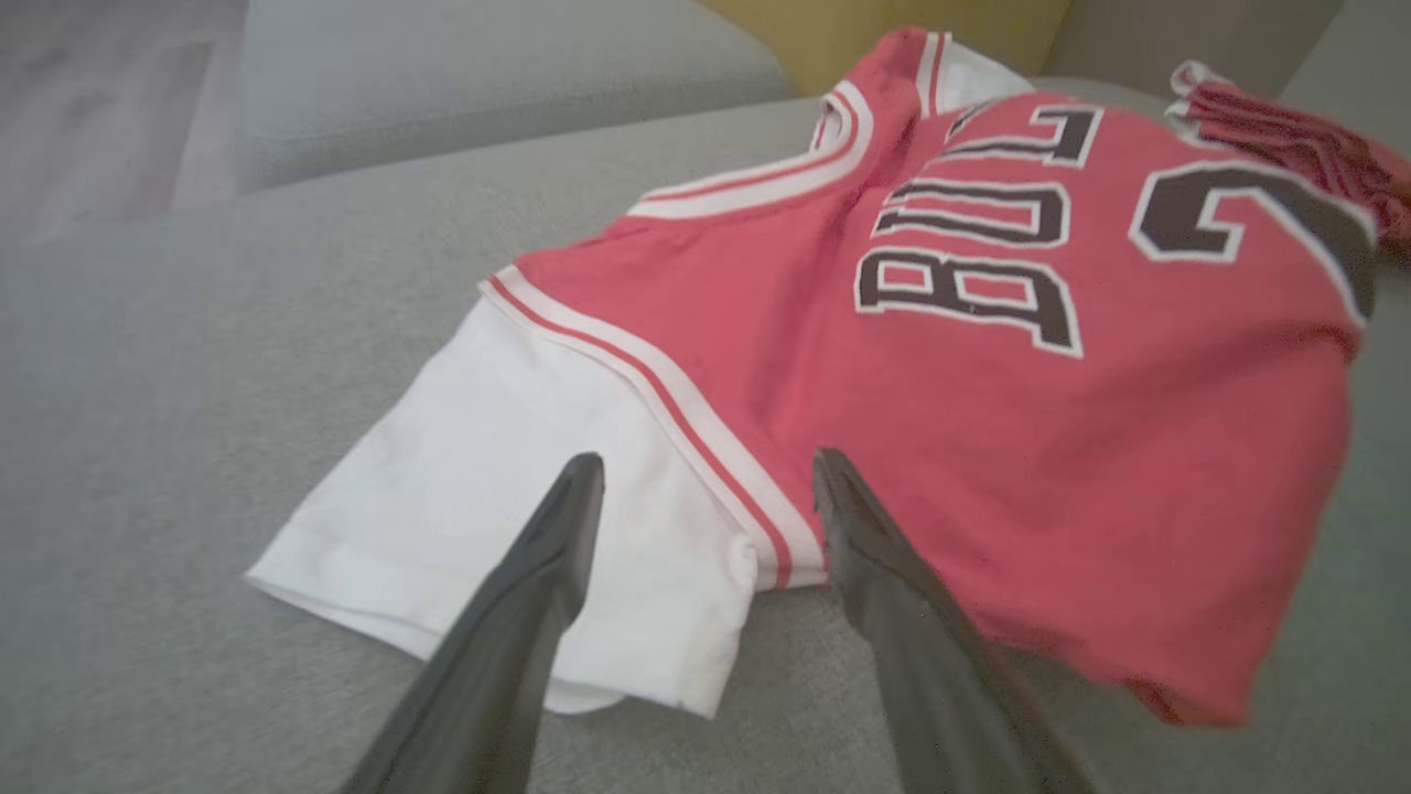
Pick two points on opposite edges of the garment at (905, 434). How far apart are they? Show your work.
True span ~ 24.0 cm
Edge pixels: (499, 272), (1292, 588)
Span in the image = sqrt((1292 - 499)**2 + (588 - 272)**2) = 854 px
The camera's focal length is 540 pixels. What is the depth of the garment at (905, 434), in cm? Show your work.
Distance = focal length * true span / span in the image = 540 * 24.0 / 854 = 15.2 cm
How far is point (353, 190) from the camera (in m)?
0.282
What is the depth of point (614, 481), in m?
0.159
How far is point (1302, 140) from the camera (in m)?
0.285
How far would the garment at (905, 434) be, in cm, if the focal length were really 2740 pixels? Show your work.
Distance = focal length * true span / span in the image = 2740 * 24.0 / 854 = 77.0 cm
